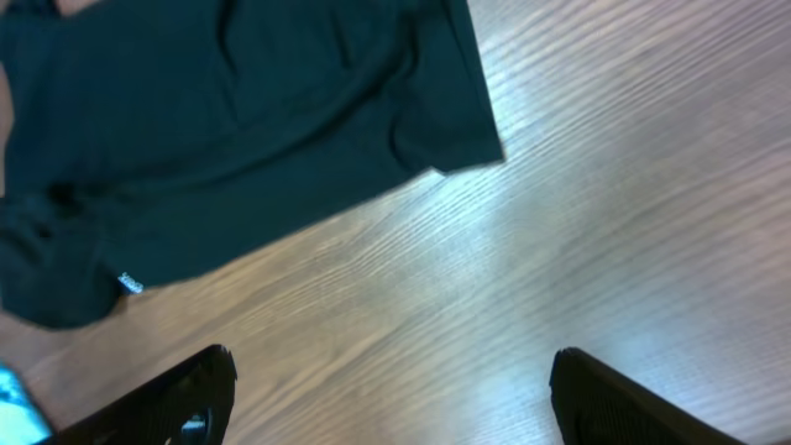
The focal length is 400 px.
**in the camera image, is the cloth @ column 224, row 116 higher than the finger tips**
yes

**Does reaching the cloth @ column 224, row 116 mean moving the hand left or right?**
left

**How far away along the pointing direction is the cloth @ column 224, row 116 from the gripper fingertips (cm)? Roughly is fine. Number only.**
33

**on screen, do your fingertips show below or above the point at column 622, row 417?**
above

